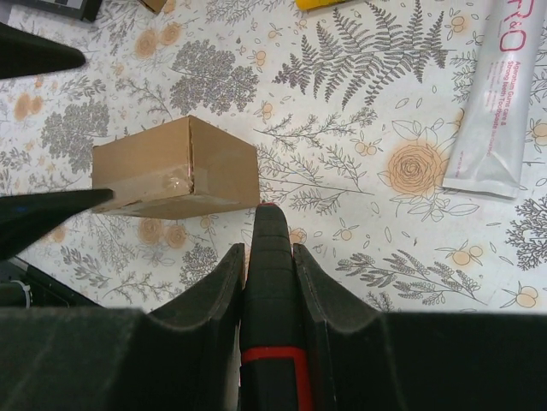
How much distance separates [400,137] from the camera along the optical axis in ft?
0.915

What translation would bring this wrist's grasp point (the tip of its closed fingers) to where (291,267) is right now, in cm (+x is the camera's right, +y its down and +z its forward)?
(0.8, 0.2, -2.9)

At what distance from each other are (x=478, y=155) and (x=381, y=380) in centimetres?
25.1

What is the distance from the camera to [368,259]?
280 millimetres

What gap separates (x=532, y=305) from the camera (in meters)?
0.229

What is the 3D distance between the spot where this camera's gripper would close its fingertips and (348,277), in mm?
156

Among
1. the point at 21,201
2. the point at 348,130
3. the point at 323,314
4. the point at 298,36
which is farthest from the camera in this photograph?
the point at 298,36

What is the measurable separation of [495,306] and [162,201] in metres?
0.258

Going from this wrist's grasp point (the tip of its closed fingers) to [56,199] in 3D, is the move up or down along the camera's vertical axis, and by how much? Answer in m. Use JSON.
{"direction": "up", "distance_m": 0.024}

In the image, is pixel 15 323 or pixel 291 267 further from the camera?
pixel 291 267

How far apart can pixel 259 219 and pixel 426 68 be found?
0.213m

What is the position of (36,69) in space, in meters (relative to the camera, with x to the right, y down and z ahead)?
(-0.153, -0.090, 0.214)

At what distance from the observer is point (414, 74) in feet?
0.915

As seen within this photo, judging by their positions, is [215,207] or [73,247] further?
[73,247]

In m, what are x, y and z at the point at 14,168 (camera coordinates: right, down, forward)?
(-0.421, -0.066, 0.538)

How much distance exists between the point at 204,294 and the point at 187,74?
1.188 feet

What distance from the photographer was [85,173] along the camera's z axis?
0.455m

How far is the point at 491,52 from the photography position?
0.776ft

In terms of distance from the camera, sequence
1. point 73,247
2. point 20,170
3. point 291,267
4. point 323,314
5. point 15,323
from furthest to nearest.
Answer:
point 20,170 > point 73,247 > point 291,267 > point 323,314 > point 15,323

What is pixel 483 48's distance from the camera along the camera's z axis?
9.69 inches

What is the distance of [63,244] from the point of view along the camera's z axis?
46.0 centimetres

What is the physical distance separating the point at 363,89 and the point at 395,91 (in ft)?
0.090

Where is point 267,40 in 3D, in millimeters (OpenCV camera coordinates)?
(-6, -175, 347)

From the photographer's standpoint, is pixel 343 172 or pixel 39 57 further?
pixel 343 172

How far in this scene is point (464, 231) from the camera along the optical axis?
0.251 m

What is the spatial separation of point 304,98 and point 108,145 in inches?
7.14

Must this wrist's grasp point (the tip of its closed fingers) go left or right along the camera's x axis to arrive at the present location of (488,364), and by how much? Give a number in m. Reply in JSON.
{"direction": "right", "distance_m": 0.021}
